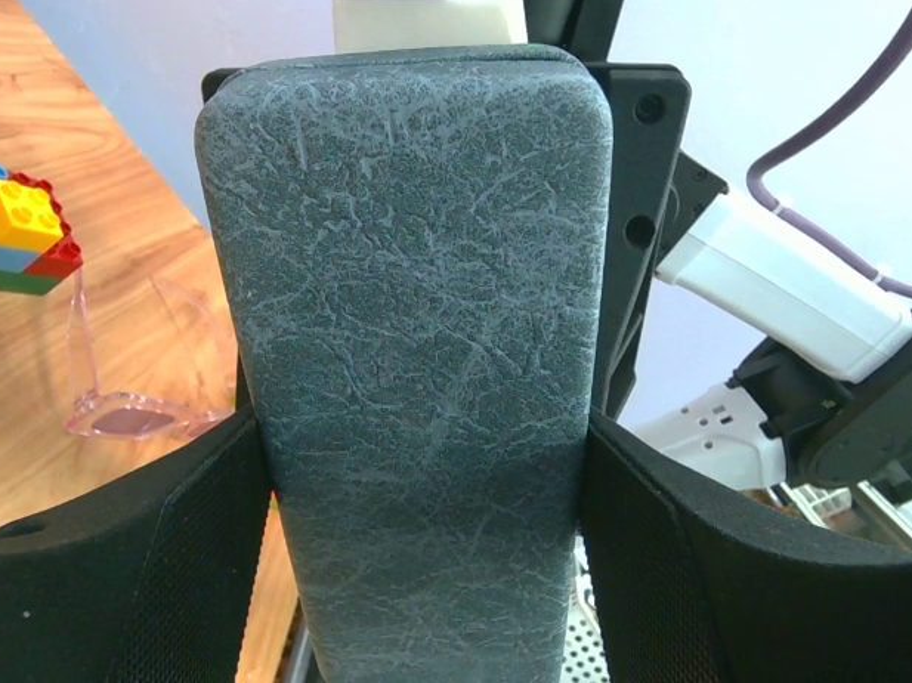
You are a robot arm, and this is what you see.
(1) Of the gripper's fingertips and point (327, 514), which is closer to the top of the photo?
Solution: The gripper's fingertips are closer to the top edge than point (327, 514).
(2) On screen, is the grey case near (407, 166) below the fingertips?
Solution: No.
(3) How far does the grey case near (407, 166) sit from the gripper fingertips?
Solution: The fingertips are 7 centimeters from the grey case near (407, 166).
